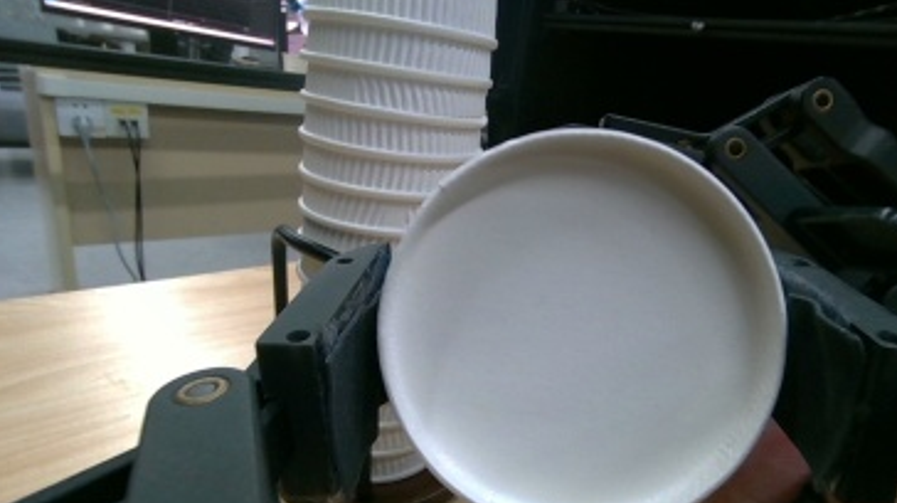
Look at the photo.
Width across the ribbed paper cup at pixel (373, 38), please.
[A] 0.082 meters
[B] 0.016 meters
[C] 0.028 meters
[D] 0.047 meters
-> [B]
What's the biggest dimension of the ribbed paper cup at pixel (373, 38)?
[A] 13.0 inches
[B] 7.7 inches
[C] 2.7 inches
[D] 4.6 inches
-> [C]
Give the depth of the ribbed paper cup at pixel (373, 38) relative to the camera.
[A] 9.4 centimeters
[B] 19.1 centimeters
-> [B]
